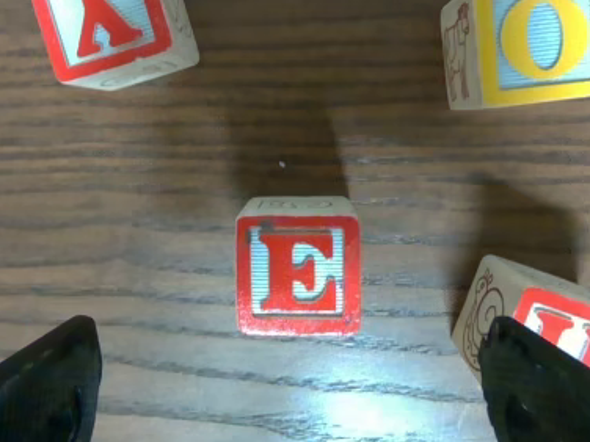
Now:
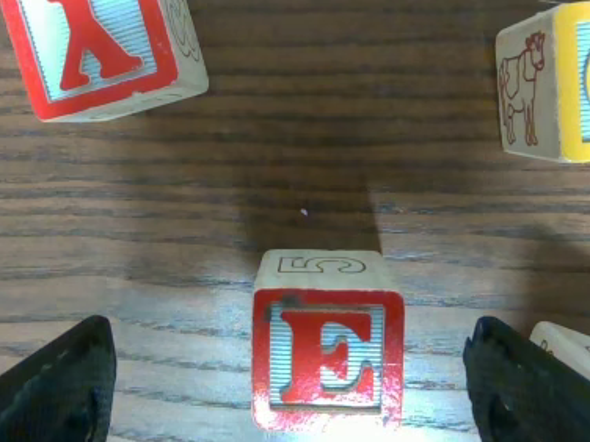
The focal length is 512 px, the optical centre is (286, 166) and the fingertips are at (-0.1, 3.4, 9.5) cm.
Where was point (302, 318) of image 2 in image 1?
[277, 239]
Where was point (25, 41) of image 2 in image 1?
[48, 18]
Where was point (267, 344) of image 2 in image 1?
[248, 263]
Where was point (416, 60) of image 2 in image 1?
[373, 33]
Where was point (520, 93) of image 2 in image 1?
[456, 56]
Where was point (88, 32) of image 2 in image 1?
[99, 9]
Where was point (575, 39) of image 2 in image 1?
[490, 7]
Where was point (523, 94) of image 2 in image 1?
[458, 57]
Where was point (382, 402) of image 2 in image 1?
[343, 309]
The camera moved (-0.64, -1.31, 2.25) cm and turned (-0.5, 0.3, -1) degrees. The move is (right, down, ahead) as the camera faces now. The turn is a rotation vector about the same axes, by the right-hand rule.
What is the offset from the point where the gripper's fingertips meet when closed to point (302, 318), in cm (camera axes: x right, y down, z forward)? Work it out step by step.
Match in image 1: (277, 239)
Lens distortion: small
Corrected for the turn = (277, 239) rotated by (0.5, -0.3, 1) degrees = (273, 234)
Parallax in y = 234 - 318 = -84 px
Pixels from centre = 234 - 166 = 68 px
Depth = (focal length · move down - pixels from centre · move ahead) / parallax = (512 · (-1.31) - 68 · 2.25) / (-84) = (-670.72 - 153) / (-84) = -823.72 / (-84) = 9.8 cm
Right of the camera = (x - centre x) · depth / focal length = (302 - 286) · 9.8 / 512 = 0.3 cm
Down from the camera = (y - centre y) · depth / focal length = (318 - 166) · 9.8 / 512 = 2.9 cm
From the fingertips = (right, down, depth) - fingertips = (0.3, 2.9, 9.8) - (-0.1, 3.4, 9.5) = (0.4, -0.5, 0.3) cm
Between the fingers? yes
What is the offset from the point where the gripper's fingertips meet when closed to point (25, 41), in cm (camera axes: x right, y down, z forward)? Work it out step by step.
Match in image 1: (48, 18)
Lens distortion: small
Corrected for the turn = (48, 18) rotated by (0.5, -0.3, 1) degrees = (47, 9)
Parallax in y = 9 - 41 = -32 px
Pixels from centre = 9 - 166 = -157 px
Depth = (focal length · move down - pixels from centre · move ahead) / parallax = (512 · (-1.31) - (-157) · 2.25) / (-32) = (-670.72 - (-353.25)) / (-32) = -317.47 / (-32) = 9.9 cm
Right of the camera = (x - centre x) · depth / focal length = (25 - 286) · 9.9 / 512 = -5.0 cm
Down from the camera = (y - centre y) · depth / focal length = (41 - 166) · 9.9 / 512 = -2.4 cm
From the fingertips = (right, down, depth) - fingertips = (-5.0, -2.4, 9.9) - (-0.1, 3.4, 9.5) = (-4.9, -5.8, 0.4) cm
Between the fingers? no
